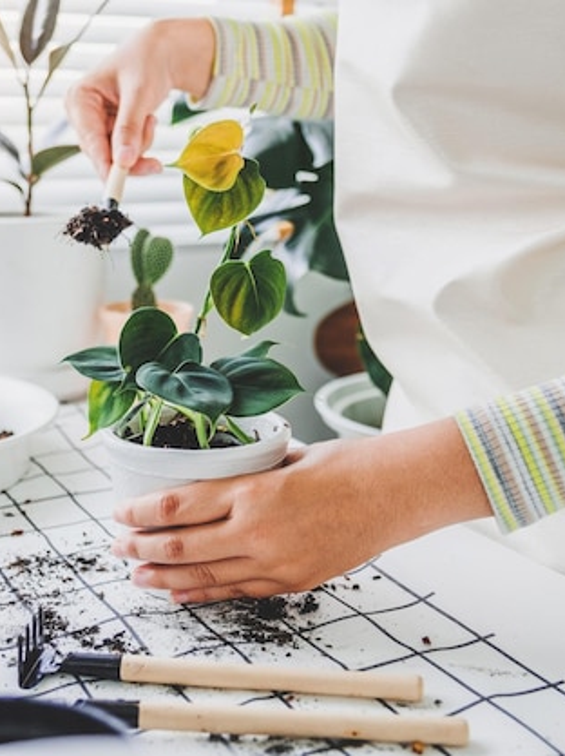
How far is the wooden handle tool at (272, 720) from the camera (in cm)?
53.2
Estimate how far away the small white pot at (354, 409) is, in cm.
145.5
